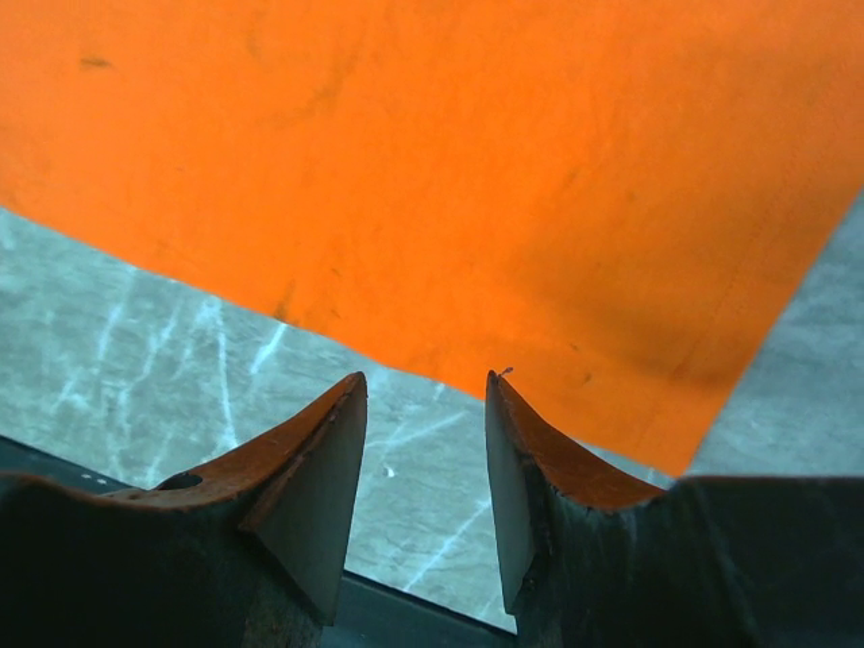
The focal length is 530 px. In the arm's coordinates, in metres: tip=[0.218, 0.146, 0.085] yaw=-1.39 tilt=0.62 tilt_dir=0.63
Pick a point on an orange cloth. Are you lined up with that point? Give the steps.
Orange cloth: pixel (586, 195)
Where the gripper would land if it went straight down: (485, 310)
Offset right in the image ≈ 0.036 m
Offset up in the image ≈ 0.047 m
Image right, in the arm's axes = (cos(yaw), sin(yaw)) = (cos(-1.39), sin(-1.39)) = (0.180, -0.984)
Image up, in the arm's axes = (-sin(yaw), cos(yaw)) = (0.984, 0.180)
Move = offset right × image right + offset up × image up = 0.036 × (0.180, -0.984) + 0.047 × (0.984, 0.180) = (0.053, -0.027) m
Target = tip + move = (0.218, 0.146) + (0.053, -0.027) = (0.271, 0.119) m
Length of the move = √(0.053² + (-0.027)²) = 0.059 m
Lined up (within 0.02 m)? 0.059 ≥ 0.02, so no
